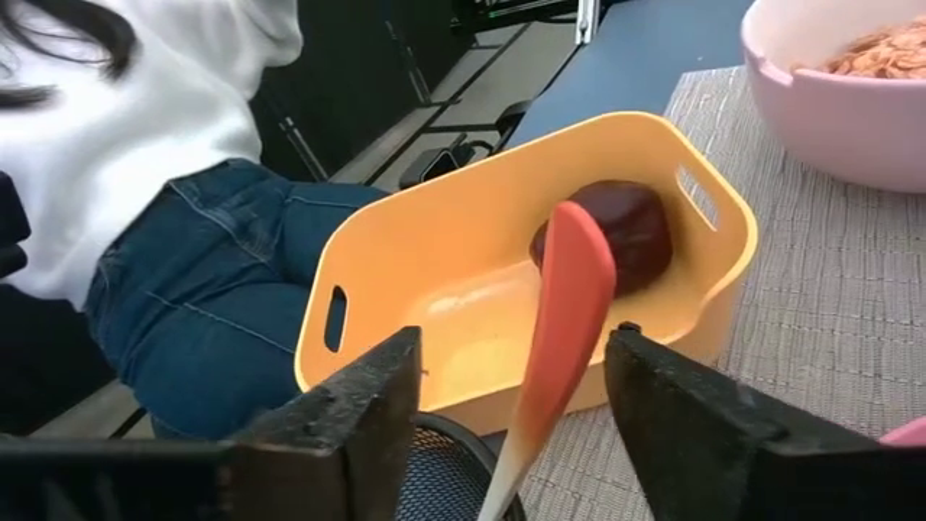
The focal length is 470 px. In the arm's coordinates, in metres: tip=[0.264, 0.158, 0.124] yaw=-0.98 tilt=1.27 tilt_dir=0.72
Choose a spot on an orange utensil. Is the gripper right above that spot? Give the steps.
Orange utensil: pixel (565, 326)
Spot straight below the gripper: below the image
Gap right in the image ≈ 0.017 m
Gap up in the image ≈ -0.022 m, ignoring height (the point only appears above the landing spot because of the viewpoint)
Image right, in the arm's axes = (cos(yaw), sin(yaw)) = (cos(-0.98), sin(-0.98)) = (0.557, -0.830)
Image up, in the arm's axes = (-sin(yaw), cos(yaw)) = (0.830, 0.557)
Move = gap right × image right + gap up × image up = 0.017 × (0.557, -0.830) + (-0.022) × (0.830, 0.557) = (-0.009, -0.026) m
New position = tip + move = (0.264, 0.158) + (-0.009, -0.026) = (0.255, 0.132) m
Distance to move = √((-0.009)² + (-0.026)²) = 0.028 m
Lined up (within 0.02 m)? 0.028 ≥ 0.02, so no
